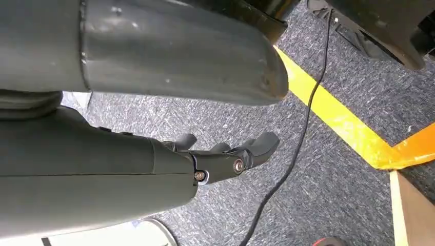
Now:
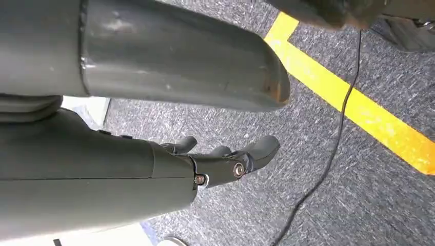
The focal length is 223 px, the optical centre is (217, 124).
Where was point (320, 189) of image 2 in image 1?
[288, 179]
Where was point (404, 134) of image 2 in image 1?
[362, 132]
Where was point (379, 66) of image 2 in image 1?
[346, 69]
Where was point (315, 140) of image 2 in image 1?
[286, 133]
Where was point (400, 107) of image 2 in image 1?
[360, 108]
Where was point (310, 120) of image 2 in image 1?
[283, 114]
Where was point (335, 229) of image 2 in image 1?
[298, 215]
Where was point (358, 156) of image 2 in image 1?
[322, 149]
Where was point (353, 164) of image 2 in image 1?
[317, 157]
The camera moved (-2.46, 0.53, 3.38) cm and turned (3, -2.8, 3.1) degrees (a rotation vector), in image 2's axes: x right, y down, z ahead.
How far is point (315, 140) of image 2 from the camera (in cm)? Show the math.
Same point in image 1: (286, 133)
Lens distortion: small
With the camera's turn undone = (286, 133) rotated by (-3, 2.8, -3.1) degrees = (299, 141)
Shift in x = 299 − 315 = -16 px
Pixels from centre = 299 − 217 = 82 px
Depth = (focal length × move right − pixels from centre × move ahead) / shift = (223 × (-2.46) − 82 × 3.38) / (-16) = (-548.58 − 277.16) / (-16) = -825.74 / (-16) = 51.6 cm
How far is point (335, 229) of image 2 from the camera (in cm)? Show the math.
Same point in image 1: (298, 215)
Lens distortion: small
With the camera's turn undone = (298, 215) rotated by (-3, 2.8, -3.1) degrees = (318, 226)
Shift in x = 318 − 335 = -17 px
Pixels from centre = 318 − 217 = 101 px
Depth = (focal length × move right − pixels from centre × move ahead) / shift = (223 × (-2.46) − 101 × 3.38) / (-17) = (-548.58 − 341.38) / (-17) = -889.96 / (-17) = 52.4 cm
